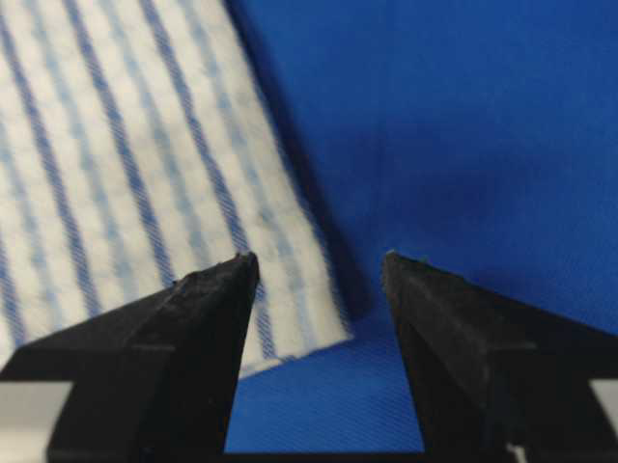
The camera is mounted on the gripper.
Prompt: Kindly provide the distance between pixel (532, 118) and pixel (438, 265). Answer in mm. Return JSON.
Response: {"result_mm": 57}

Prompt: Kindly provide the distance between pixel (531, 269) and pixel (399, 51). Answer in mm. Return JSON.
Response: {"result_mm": 86}

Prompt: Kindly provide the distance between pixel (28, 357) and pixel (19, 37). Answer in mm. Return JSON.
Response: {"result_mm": 188}

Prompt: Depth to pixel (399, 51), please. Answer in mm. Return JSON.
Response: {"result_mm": 215}

